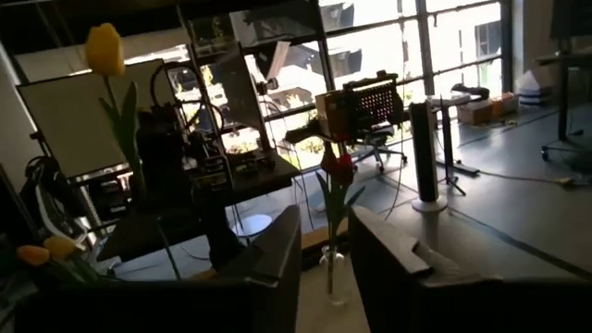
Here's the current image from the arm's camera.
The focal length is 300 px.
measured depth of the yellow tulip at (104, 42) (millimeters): 294
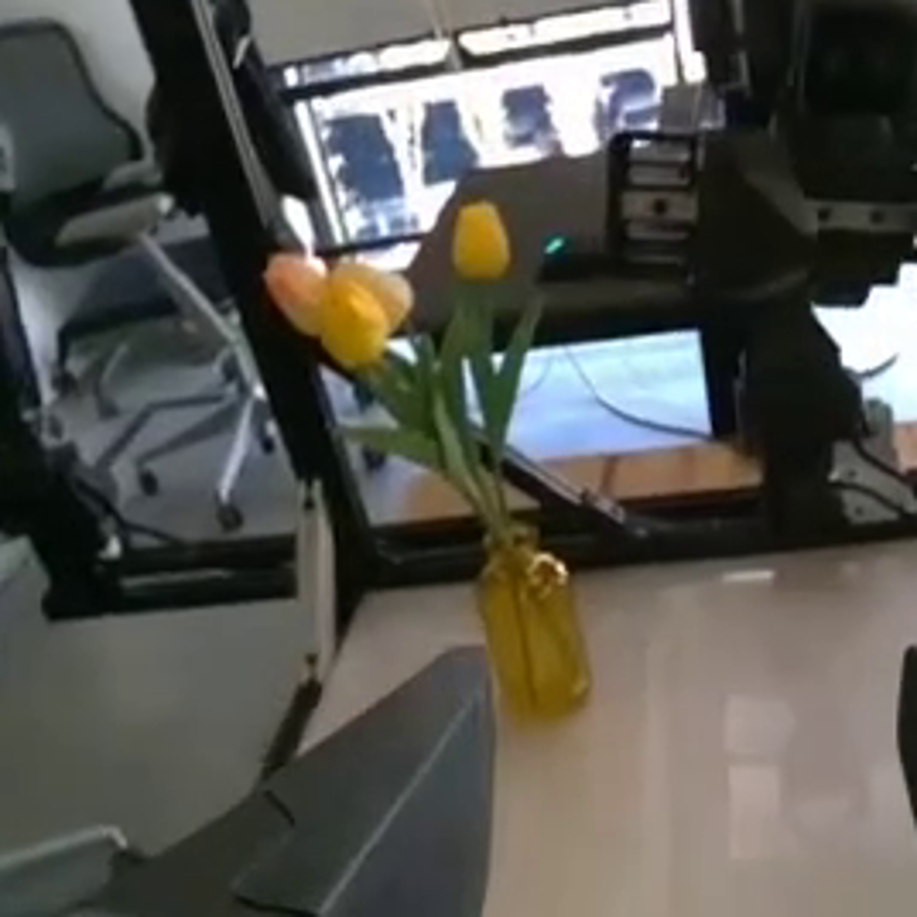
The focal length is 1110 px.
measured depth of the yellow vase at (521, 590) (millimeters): 696
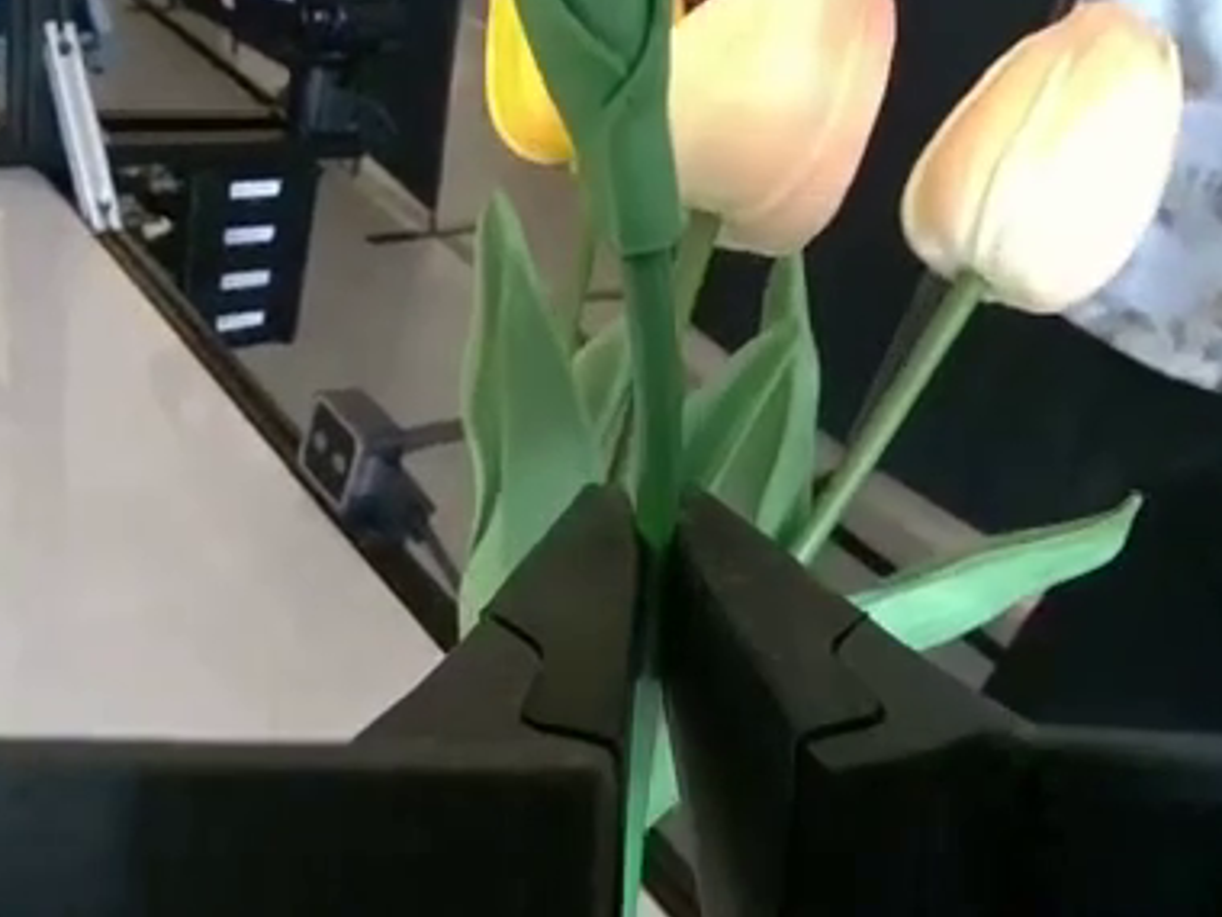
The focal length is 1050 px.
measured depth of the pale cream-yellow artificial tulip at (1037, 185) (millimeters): 148
